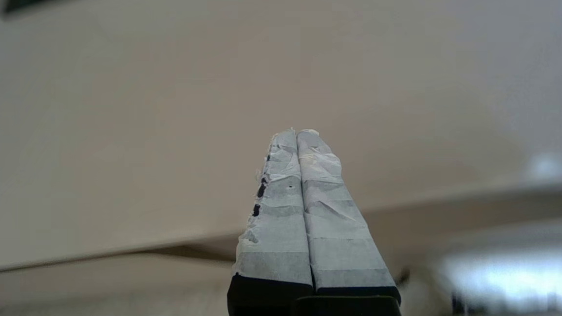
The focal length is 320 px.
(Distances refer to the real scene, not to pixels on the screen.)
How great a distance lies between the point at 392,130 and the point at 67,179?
250 millimetres

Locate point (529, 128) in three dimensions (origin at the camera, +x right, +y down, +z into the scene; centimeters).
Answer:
(15.2, -1.8, 19.7)

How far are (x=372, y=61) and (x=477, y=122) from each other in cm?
8.2

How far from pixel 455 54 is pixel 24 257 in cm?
34.8

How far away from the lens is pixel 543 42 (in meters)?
0.220

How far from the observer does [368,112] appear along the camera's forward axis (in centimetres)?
22.2

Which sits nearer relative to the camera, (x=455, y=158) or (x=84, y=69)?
(x=455, y=158)

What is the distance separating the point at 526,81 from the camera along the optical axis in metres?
0.210

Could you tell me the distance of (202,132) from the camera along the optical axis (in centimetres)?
24.0

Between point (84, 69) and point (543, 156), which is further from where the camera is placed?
point (84, 69)

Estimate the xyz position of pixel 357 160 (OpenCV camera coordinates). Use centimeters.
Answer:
(5.0, 0.2, 20.9)

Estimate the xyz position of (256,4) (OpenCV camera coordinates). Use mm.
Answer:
(-21, -137, 283)

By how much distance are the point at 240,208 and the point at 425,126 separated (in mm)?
133

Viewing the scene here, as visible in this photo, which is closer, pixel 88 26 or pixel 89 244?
pixel 89 244

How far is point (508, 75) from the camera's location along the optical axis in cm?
21.4

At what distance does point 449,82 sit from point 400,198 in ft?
0.302

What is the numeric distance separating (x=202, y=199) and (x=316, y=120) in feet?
0.320

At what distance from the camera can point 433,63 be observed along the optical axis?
0.229m

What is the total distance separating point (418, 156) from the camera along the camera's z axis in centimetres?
20.3

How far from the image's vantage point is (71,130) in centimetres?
26.7

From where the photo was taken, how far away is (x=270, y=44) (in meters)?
0.262
